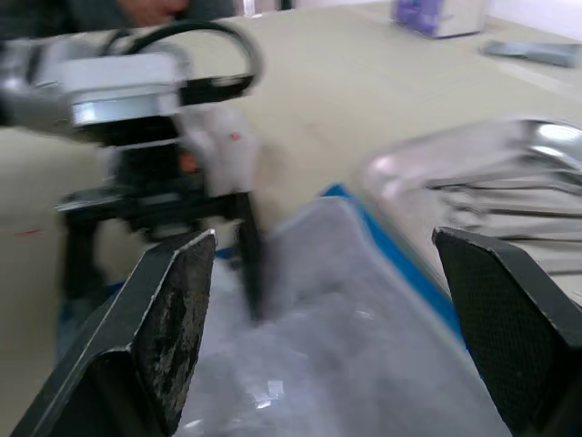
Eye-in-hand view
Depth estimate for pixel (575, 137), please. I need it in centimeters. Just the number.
29.7
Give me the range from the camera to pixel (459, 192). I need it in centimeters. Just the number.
27.9
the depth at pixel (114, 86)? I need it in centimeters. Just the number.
15.1
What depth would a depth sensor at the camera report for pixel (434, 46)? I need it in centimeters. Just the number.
55.9
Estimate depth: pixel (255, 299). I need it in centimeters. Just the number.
18.9
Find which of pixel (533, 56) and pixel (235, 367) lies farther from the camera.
pixel (533, 56)
